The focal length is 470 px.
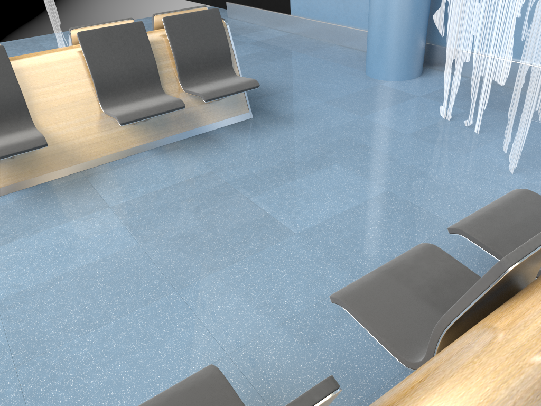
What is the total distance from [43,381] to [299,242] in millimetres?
1367

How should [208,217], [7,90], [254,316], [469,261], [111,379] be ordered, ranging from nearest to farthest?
[111,379] < [254,316] < [469,261] < [208,217] < [7,90]

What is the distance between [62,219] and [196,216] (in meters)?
0.84

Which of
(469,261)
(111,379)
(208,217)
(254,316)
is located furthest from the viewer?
(208,217)

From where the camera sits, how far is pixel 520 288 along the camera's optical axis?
146cm

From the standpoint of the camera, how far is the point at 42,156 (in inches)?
130

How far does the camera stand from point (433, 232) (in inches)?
101

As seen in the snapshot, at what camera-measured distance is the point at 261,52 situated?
19.7 feet

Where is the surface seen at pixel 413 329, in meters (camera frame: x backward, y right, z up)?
(-1.51, 0.46, -0.41)

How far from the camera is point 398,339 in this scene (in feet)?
4.84

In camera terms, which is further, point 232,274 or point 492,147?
point 492,147

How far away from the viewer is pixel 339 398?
1.74 metres

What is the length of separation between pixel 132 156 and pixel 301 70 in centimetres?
245

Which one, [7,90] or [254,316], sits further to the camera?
[7,90]

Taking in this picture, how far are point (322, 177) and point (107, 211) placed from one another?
1.41 metres

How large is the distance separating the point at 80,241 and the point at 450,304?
202cm

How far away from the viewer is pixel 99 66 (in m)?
3.37

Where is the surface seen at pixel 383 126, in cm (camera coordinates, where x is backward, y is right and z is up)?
(-382, 92, 62)

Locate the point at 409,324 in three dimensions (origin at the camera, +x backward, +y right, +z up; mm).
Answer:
(-1520, 450, -395)

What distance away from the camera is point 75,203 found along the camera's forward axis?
3.05m

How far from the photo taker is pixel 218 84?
3.71m

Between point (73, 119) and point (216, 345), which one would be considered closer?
point (216, 345)

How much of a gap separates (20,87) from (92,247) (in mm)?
1364
